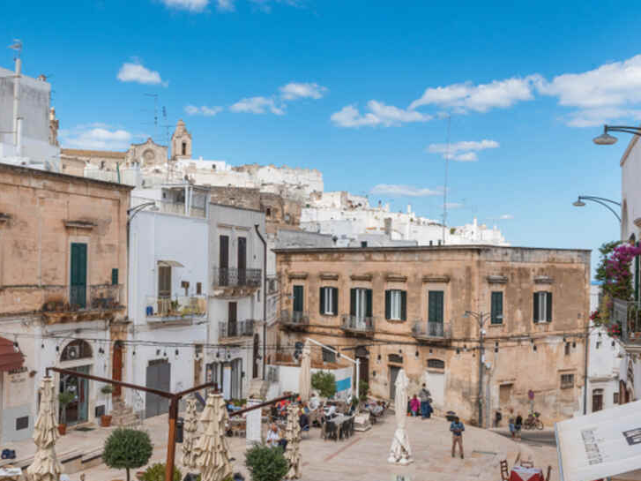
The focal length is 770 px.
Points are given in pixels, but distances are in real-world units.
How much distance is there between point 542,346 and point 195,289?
56.6 ft

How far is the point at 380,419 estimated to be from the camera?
30357 mm

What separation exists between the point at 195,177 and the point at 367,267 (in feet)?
94.3

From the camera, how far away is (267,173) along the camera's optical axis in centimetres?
7601

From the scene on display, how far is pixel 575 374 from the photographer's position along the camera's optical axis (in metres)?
39.6

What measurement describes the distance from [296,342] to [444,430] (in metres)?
12.4

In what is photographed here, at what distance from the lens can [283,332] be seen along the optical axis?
40813 mm

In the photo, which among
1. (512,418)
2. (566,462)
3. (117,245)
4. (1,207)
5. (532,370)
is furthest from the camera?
(532,370)

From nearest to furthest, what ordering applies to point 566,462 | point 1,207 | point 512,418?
point 566,462, point 1,207, point 512,418

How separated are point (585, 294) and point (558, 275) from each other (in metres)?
2.24

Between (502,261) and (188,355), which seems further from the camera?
(502,261)

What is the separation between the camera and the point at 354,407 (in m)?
29.7

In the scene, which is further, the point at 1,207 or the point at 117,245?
the point at 117,245

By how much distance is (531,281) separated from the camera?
124 feet

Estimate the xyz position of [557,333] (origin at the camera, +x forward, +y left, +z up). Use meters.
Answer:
(38.70, -11.24, -4.48)

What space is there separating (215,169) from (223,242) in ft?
118

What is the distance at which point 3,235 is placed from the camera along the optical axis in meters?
21.4

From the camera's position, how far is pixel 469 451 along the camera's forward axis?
82.6ft

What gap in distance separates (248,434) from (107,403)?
5.49 m

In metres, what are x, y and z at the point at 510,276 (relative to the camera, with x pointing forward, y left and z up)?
(36.78, -8.60, -1.69)

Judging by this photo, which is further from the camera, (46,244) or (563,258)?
(563,258)

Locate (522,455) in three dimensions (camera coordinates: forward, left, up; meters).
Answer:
(24.64, -6.18, -6.67)

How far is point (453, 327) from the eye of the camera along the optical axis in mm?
35373
